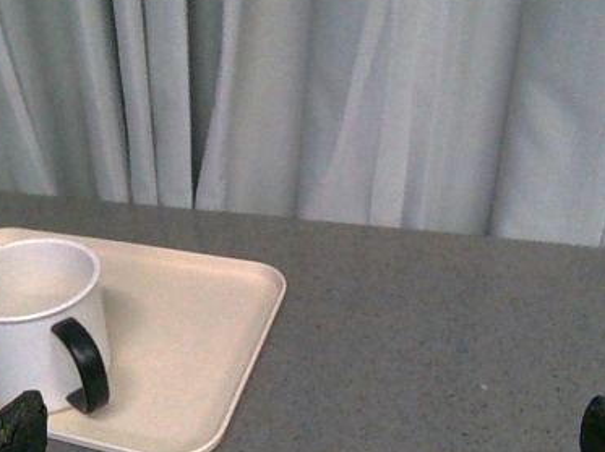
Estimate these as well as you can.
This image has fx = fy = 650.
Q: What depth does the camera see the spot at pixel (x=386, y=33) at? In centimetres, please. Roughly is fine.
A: 54
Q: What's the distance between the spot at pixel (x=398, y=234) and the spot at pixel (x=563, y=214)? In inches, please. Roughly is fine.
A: 6
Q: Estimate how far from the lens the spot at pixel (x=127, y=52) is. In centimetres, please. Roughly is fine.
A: 59
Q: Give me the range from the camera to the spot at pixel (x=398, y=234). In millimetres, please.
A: 641
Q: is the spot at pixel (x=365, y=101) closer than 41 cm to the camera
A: no
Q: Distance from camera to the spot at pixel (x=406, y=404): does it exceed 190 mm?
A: yes
